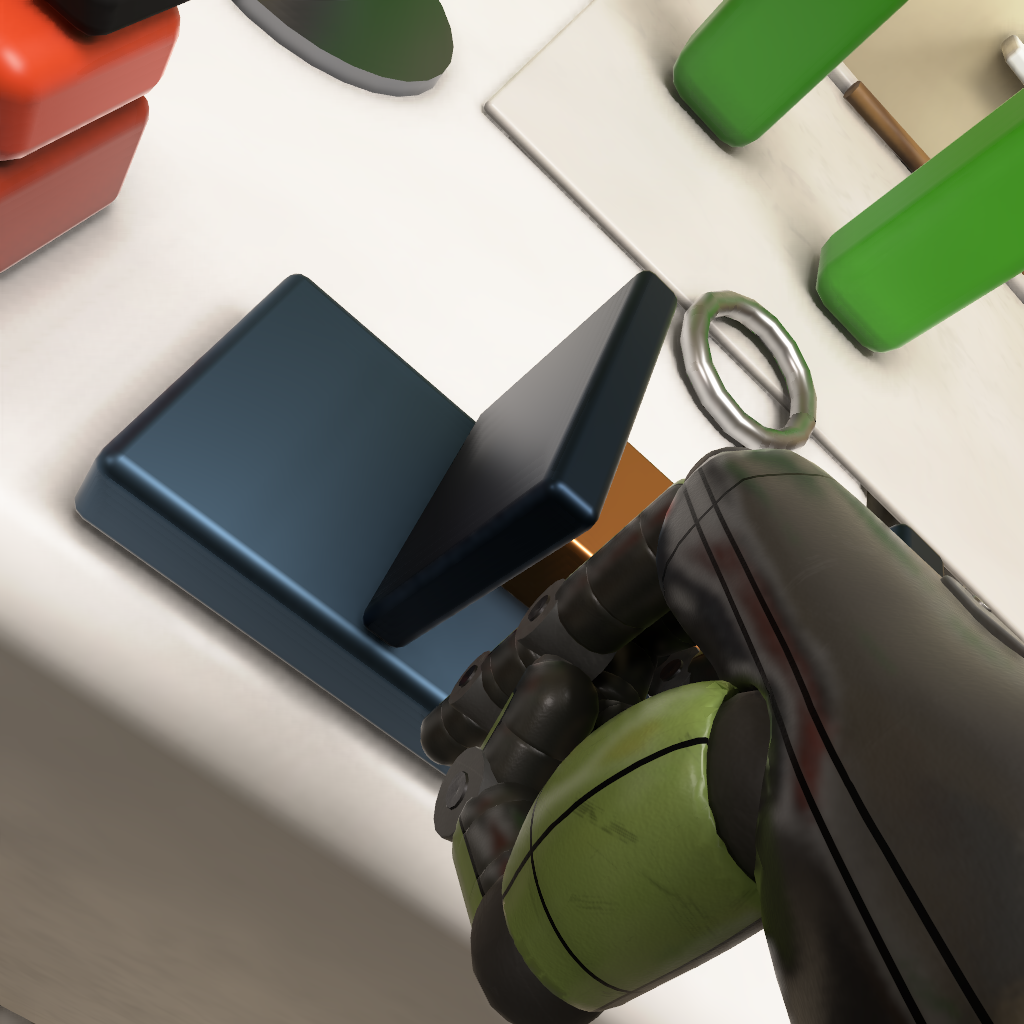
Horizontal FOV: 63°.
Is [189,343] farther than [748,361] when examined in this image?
No

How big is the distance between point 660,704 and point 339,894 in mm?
231

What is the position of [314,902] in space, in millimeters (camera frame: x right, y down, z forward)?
(-72, 143, 305)

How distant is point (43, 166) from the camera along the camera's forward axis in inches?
9.07

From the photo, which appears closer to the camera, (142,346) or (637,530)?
(637,530)

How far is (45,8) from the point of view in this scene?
0.20 m

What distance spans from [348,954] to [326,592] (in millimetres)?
184

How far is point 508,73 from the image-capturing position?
1.703 feet

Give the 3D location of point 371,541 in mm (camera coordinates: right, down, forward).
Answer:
(-43, 9, 256)

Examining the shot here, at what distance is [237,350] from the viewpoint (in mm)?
257

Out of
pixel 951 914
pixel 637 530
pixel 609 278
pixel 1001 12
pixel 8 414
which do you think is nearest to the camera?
pixel 951 914

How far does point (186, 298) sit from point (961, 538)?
552mm

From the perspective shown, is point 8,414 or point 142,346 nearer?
point 8,414

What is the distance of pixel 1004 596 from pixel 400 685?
0.54m

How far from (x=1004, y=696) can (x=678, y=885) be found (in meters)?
0.04

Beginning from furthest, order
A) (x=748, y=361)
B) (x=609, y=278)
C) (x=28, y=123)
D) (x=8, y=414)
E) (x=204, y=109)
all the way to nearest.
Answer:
1. (x=748, y=361)
2. (x=609, y=278)
3. (x=204, y=109)
4. (x=8, y=414)
5. (x=28, y=123)

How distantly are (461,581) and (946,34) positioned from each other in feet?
6.23

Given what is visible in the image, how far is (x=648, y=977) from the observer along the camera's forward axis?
0.10 meters

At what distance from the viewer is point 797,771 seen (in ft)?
0.27

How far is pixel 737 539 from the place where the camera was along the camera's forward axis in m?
0.12

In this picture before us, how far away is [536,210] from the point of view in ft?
1.53

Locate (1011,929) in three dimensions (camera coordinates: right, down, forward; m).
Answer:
(0.038, 0.032, 0.063)

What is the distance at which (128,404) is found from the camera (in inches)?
10.47
